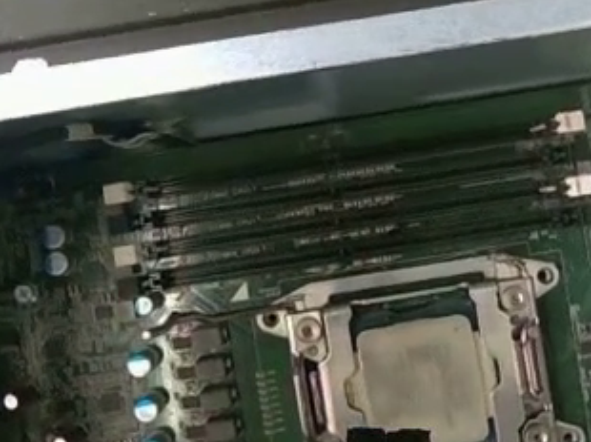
Guess how far point <178, 80> is from the lens. 4.3 in
What distance separates point <286, 246> from the camera? 10.2 in
I'd like to know how much farther point <126, 334> is than point <435, 33> from where the camera is. 6.2 in
Distance of point <269, 33> from camera < 1.8 in? Reply YES or NO. NO
Checking: how far is point <86, 23> from my camera right now? 4.3 in
So how far is point <576, 322> from point <286, 246>? 4.0 in
How far does point <576, 322> lie from the point of view of this shot? 10.0 in
Give an estimate of the distance between point <269, 33> and point <126, 334>. 7.0 in
